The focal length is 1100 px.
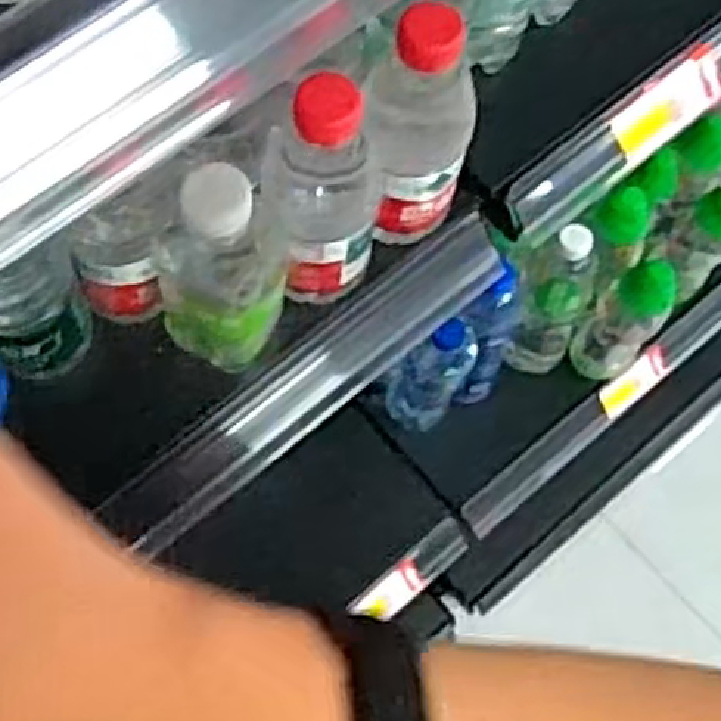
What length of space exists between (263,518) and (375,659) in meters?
0.905

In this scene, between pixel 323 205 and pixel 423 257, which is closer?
pixel 323 205

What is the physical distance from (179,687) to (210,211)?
0.278 m

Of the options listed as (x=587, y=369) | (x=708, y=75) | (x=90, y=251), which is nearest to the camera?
(x=90, y=251)

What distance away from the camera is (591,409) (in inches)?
48.98

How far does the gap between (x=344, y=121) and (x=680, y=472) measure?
1.613 m

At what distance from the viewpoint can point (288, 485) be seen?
1.185m

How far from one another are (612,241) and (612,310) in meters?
0.075

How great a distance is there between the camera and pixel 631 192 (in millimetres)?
1048

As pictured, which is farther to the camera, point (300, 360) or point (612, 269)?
point (612, 269)

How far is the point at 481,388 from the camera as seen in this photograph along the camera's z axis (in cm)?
117.9

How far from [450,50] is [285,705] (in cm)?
34.4

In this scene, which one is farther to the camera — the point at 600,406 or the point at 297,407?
the point at 600,406

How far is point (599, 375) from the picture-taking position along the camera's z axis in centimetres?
121.5

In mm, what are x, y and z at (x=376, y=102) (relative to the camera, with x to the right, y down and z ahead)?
(8, -133, 561)

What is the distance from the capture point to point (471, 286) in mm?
694

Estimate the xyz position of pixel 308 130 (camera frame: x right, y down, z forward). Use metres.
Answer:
(-0.023, -0.105, 0.496)

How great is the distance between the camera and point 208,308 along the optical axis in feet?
1.806

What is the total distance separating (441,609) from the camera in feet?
4.690

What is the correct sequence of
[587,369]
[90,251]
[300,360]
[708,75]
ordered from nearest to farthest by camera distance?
[90,251] < [300,360] < [708,75] < [587,369]

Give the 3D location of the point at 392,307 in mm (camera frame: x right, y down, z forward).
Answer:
(19, -33, 676)

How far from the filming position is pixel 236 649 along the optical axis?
27.3 centimetres

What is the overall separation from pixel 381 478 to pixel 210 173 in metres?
0.743
